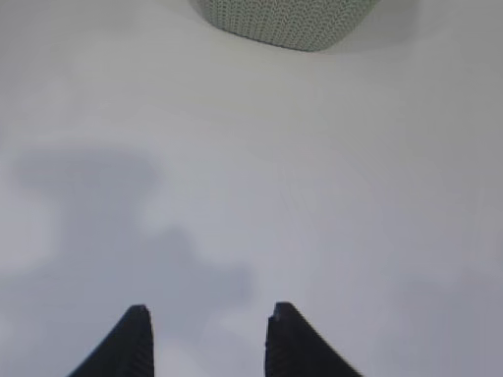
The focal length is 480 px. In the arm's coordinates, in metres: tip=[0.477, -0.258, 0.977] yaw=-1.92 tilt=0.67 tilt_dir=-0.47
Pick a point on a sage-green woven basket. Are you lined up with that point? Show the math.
Sage-green woven basket: at (303, 25)
Where the gripper would land if lowered vertically: (174, 327)
Offset right in the image ≈ 0.091 m
Offset up in the image ≈ 0.213 m
Image right, in the arm's axes = (cos(yaw), sin(yaw)) = (cos(-1.92), sin(-1.92)) = (-0.342, -0.940)
Image up, in the arm's axes = (-sin(yaw), cos(yaw)) = (0.940, -0.342)
Move = offset right · image right + offset up · image up = 0.091 · (-0.342, -0.940) + 0.213 · (0.940, -0.342) = (0.169, -0.158) m
New position = tip + move = (0.477, -0.258) + (0.169, -0.158) = (0.646, -0.416) m
Length of the move = √(0.169² + (-0.158)²) = 0.231 m
Lined up (within 0.02 m)? 0.231 ≥ 0.02, so no
